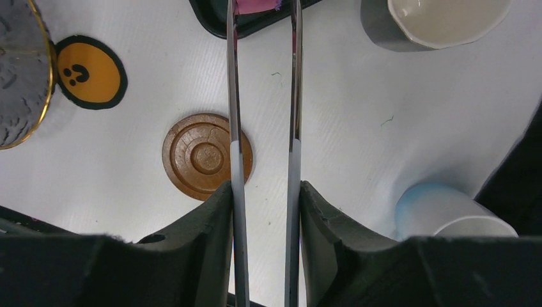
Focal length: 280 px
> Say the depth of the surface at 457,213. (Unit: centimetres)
approx. 25 centimetres
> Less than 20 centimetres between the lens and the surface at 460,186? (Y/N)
N
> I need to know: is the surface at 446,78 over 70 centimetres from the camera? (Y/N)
N
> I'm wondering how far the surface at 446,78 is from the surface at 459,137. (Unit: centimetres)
approx. 7 centimetres
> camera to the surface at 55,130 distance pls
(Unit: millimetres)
approx. 343 millimetres
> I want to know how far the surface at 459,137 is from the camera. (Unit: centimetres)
approx. 31 centimetres
